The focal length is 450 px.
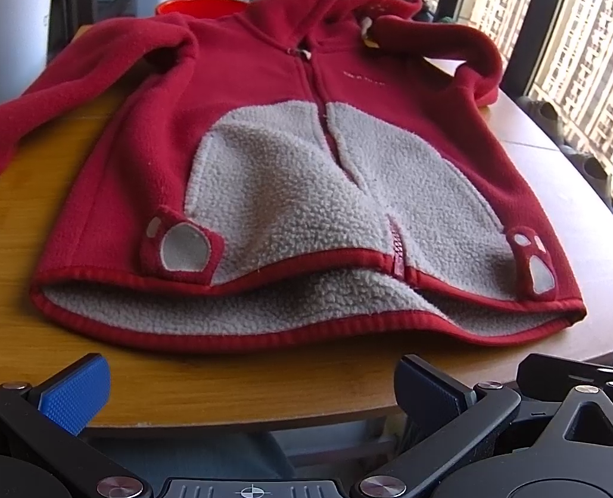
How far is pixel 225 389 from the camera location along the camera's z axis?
0.784ft

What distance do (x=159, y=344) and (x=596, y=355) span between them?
1.163ft

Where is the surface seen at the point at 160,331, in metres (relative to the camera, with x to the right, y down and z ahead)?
(-0.085, 0.049, 0.246)

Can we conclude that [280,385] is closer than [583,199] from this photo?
Yes

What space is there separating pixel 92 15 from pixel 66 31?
0.407 feet

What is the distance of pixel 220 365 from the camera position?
249 mm

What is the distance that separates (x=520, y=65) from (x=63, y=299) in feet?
5.041

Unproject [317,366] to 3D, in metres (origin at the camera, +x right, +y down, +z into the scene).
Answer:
(0.008, 0.070, 0.260)

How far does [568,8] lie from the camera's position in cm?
108.8

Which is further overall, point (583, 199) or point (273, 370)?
point (583, 199)

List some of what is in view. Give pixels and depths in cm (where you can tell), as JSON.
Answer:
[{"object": "wooden table", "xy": [11, 287], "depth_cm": 25.7}, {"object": "small red fleece hooded jacket", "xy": [279, 142]}, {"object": "white cylindrical appliance", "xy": [2, 18], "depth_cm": 34.2}]

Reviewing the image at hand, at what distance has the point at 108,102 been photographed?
1.354 ft

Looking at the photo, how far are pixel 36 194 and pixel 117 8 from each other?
80.96 inches

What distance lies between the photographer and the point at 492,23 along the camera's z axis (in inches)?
58.86

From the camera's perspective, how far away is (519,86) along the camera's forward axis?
1342 mm

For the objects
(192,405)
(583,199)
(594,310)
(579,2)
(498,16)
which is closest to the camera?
(192,405)

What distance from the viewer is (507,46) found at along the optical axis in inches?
55.94

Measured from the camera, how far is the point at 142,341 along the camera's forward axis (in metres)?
0.242
